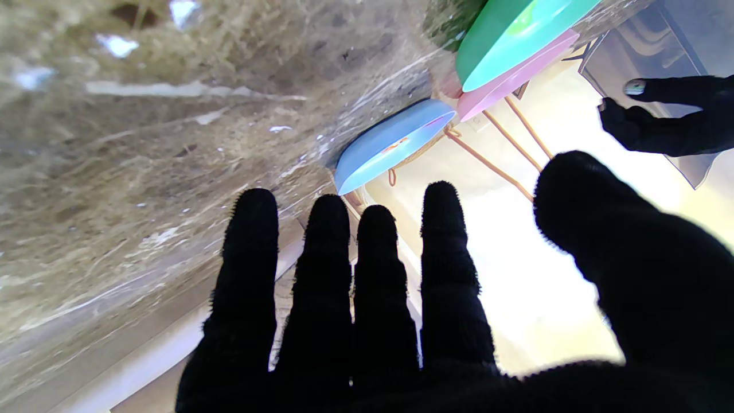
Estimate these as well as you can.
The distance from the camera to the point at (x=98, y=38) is 7.1 centimetres.
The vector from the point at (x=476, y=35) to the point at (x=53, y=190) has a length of 21.1 centimetres.
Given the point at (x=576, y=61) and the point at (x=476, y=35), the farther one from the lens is the point at (x=576, y=61).
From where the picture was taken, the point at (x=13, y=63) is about 6.5 centimetres away.
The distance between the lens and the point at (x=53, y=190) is 10.8 centimetres.
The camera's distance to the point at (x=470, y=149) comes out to 70.4 centimetres.
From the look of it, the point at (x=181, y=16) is 7.9 centimetres from the camera.
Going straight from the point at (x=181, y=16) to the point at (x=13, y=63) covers 3.6 centimetres.
